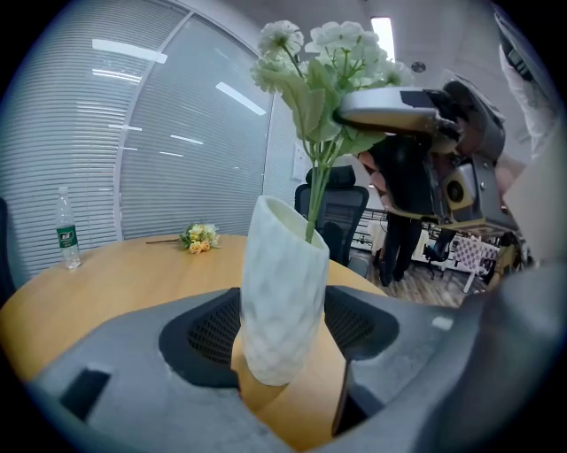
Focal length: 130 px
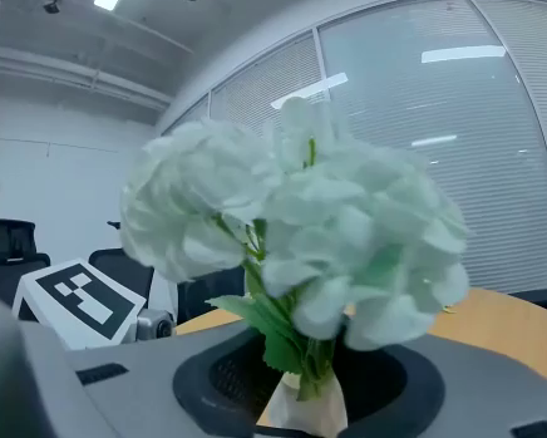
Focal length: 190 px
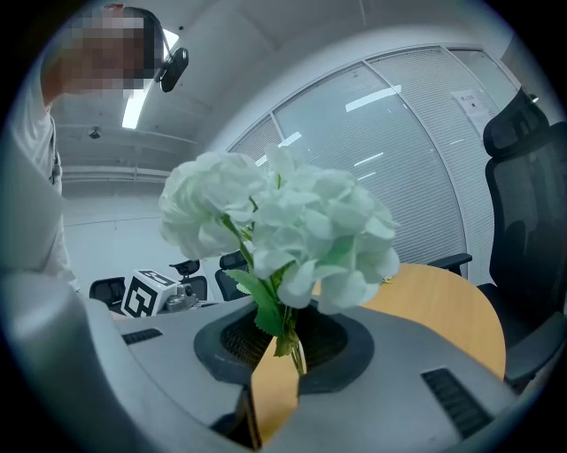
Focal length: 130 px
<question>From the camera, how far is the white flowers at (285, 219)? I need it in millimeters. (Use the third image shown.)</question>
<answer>59 millimetres or so.</answer>
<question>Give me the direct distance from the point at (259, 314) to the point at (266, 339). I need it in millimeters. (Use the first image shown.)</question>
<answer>Estimated: 21 millimetres.</answer>
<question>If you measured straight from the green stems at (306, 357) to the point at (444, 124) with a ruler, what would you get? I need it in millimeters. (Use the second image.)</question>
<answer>Around 1047 millimetres.</answer>
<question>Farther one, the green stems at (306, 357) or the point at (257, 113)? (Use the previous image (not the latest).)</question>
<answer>The point at (257, 113), it's more distant.</answer>
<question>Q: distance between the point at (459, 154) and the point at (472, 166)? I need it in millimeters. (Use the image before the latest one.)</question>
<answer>That's roughly 77 millimetres.</answer>
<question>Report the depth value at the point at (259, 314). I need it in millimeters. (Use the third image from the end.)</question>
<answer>Close to 69 millimetres.</answer>
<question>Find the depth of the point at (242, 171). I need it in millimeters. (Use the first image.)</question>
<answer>Estimated at 1028 millimetres.</answer>
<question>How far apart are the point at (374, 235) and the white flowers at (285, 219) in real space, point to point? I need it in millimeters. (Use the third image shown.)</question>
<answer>I'd say 43 millimetres.</answer>
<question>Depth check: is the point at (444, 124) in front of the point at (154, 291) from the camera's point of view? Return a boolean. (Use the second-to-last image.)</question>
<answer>True</answer>
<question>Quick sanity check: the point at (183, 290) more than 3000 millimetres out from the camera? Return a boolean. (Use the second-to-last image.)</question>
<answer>False</answer>
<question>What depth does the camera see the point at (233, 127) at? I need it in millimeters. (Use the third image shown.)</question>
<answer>Somewhere near 1494 millimetres.</answer>
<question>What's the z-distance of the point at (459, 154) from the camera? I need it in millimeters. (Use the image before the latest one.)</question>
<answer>Depth: 570 millimetres.</answer>
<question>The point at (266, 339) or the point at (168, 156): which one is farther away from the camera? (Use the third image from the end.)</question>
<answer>The point at (168, 156), by depth.</answer>
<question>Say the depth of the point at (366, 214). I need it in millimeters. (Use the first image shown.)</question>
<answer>Maybe 2829 millimetres.</answer>
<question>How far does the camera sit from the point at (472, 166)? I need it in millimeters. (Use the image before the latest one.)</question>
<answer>The camera is 537 millimetres from the point at (472, 166).</answer>
